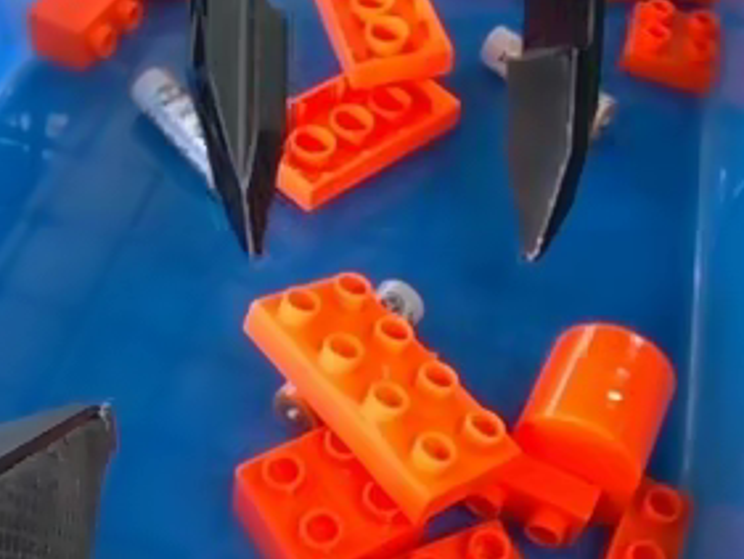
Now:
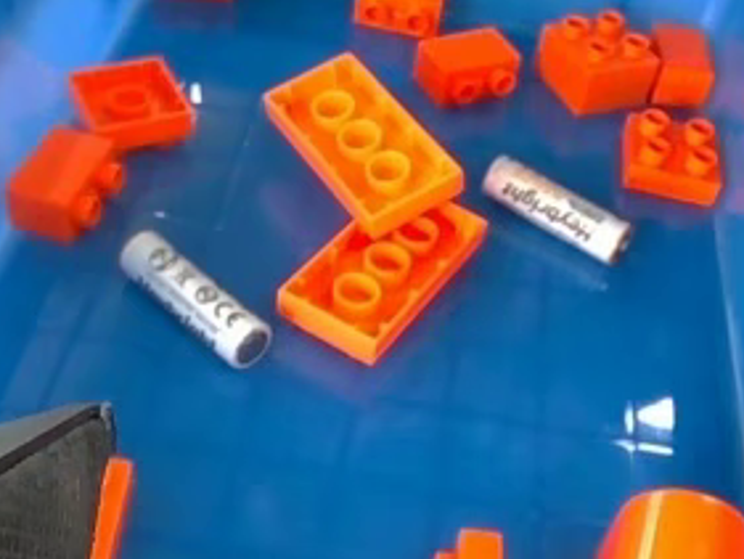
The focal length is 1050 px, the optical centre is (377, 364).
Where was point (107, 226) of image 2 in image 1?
[121, 58]
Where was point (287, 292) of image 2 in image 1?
hidden
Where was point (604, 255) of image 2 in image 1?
hidden
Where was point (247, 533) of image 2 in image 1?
[212, 335]
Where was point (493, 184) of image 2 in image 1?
[489, 52]
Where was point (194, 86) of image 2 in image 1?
out of view
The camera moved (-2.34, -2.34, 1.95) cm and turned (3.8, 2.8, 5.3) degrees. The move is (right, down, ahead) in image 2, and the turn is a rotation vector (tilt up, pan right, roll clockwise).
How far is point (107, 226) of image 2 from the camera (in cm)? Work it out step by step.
In image 1: (121, 58)
Lens distortion: small
Without the rotation = (121, 58) rotated by (-3.8, -2.8, -5.3) degrees = (47, 156)
Disparity in y = 156 - 226 = -70 px
Pixels from centre = 156 - 364 = -208 px
Depth = (focal length × move down - pixels from centre × move ahead) / disparity = (1050 × (-2.34) - (-208) × 1.95) / (-70) = (-2457 - (-405.6)) / (-70) = -2051.4 / (-70) = 29.3 cm
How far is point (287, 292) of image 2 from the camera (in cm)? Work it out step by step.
In image 1: hidden, so can't triangulate
Estimated depth ≈ 26.7 cm
